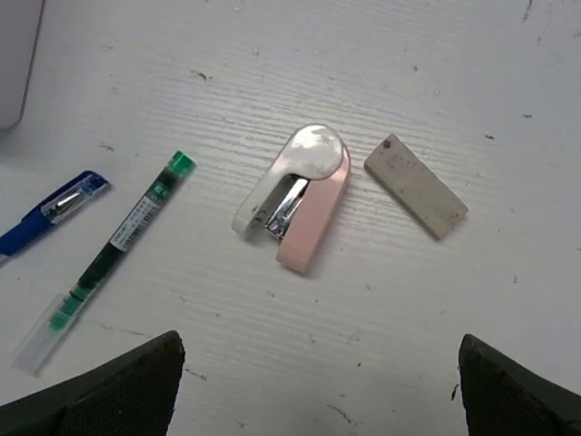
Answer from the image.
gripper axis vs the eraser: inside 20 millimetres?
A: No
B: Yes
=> A
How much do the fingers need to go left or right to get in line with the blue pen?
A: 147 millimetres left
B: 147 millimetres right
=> A
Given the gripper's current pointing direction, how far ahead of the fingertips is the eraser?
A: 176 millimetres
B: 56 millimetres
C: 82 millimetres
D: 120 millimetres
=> D
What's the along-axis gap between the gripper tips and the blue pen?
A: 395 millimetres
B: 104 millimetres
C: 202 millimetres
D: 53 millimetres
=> B
